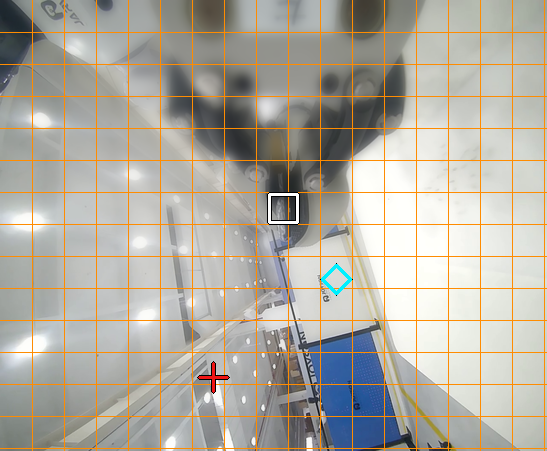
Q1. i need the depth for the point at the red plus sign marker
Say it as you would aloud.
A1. Four hundred sixty-two centimetres.

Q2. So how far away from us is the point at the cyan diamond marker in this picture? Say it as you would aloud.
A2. Two hundred ninety-eight centimetres.

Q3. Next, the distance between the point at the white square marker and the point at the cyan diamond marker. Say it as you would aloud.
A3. Three hundred eight centimetres.

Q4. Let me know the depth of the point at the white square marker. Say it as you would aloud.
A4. Eleven centimetres.

